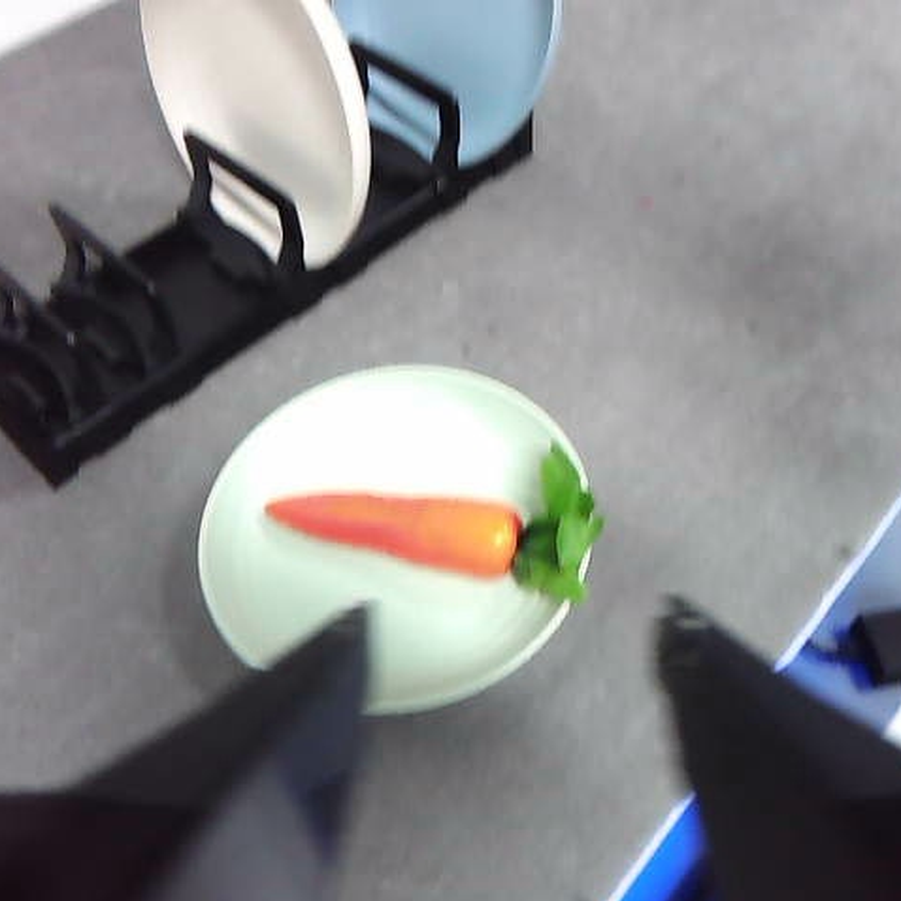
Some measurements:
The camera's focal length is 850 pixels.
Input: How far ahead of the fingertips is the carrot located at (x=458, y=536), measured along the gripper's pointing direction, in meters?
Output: 0.288 m
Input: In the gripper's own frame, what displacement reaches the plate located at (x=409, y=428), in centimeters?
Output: left 6.3 cm, down 9.0 cm, forward 35.8 cm
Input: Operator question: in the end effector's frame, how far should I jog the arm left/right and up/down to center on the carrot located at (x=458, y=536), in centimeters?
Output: left 3.1 cm, down 12.5 cm
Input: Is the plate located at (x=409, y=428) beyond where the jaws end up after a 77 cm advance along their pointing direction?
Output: no
